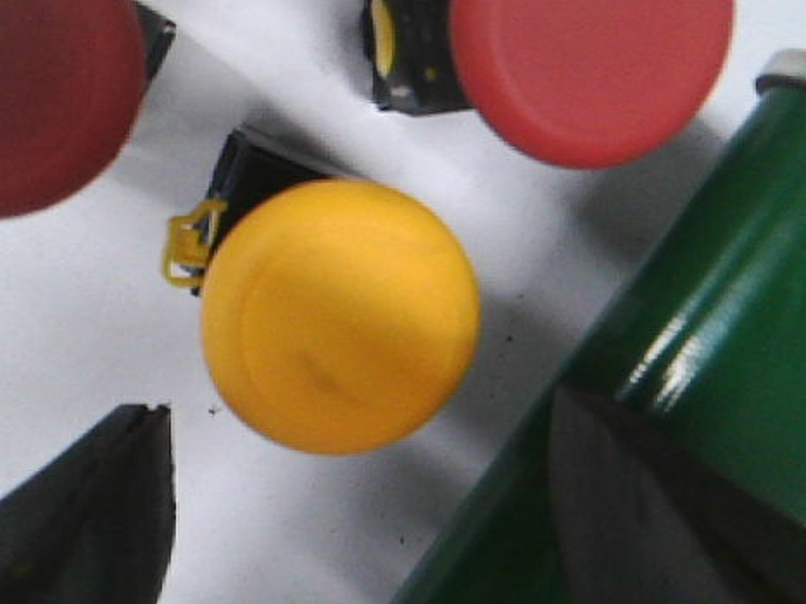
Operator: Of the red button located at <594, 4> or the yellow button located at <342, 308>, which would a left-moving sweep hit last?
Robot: The yellow button.
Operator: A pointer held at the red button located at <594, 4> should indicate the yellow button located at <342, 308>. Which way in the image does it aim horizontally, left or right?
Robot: Left.
